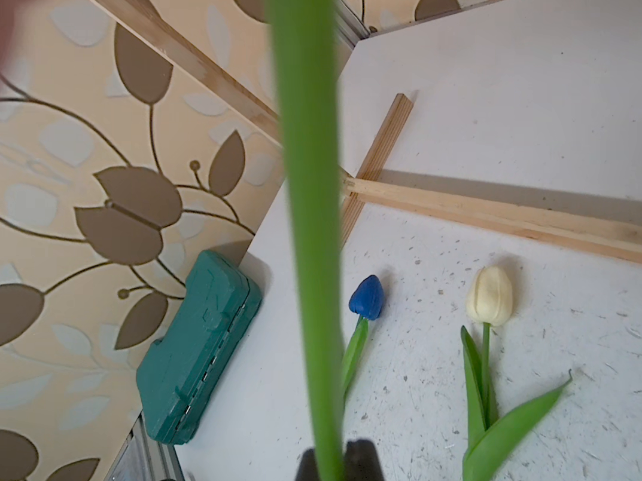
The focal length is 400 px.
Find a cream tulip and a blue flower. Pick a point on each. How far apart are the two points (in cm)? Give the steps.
Cream tulip: at (492, 291), depth ≈ 30.4 cm
Blue flower: at (368, 297), depth ≈ 40.2 cm
Offset across the image ≈ 8.6 cm
Depth offset = 40.2 - 30.4 = 9.8 cm
Distance = √(offset across the image² + depth offset²) = √(8.6² + 9.8²) = 13.0 cm
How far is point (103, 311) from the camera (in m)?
0.667
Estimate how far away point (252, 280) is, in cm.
60.9
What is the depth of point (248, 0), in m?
0.669
